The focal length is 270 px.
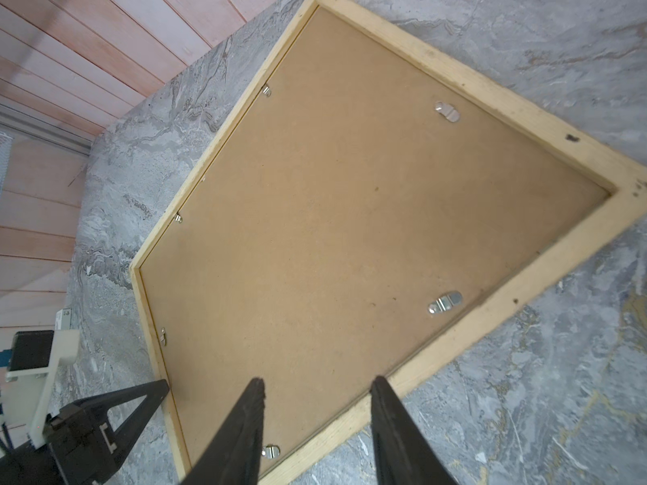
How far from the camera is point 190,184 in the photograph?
36.6 cm

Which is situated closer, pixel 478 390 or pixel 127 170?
pixel 478 390

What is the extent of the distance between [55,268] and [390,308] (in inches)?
31.00

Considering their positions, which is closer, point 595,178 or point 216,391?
point 595,178

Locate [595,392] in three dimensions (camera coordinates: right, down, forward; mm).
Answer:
(149, 77, 154)

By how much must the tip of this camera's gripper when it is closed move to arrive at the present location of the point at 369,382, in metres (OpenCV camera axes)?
(0.038, 0.050, 0.113)

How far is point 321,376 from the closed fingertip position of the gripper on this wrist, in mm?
145

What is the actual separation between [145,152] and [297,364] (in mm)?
454

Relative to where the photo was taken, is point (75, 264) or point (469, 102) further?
point (75, 264)

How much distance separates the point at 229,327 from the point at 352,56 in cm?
28.7

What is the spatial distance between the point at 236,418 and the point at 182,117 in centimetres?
47.1

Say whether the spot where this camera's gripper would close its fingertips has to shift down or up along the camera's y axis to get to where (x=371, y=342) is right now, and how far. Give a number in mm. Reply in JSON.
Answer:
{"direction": "down", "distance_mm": 23}

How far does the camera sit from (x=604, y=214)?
5.91 inches

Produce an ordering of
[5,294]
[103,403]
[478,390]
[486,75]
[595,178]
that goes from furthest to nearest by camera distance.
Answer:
[5,294], [103,403], [486,75], [478,390], [595,178]

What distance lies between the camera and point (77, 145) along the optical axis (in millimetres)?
637

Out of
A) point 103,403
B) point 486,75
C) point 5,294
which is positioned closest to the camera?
point 486,75

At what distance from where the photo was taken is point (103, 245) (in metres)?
0.508

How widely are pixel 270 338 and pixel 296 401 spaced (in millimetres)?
57

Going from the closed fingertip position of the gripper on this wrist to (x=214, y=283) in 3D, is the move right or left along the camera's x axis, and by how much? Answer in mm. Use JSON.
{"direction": "left", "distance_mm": 126}

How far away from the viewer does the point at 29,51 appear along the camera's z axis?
1.402ft

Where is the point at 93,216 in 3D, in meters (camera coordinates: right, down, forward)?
(-0.487, -0.052, 0.560)

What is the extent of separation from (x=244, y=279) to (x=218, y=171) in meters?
0.142

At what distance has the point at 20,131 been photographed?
562 millimetres

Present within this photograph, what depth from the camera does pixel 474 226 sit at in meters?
0.184

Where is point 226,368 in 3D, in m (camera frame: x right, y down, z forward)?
(-0.104, 0.126, 0.288)

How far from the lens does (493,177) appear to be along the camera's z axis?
183 millimetres

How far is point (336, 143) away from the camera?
254 millimetres
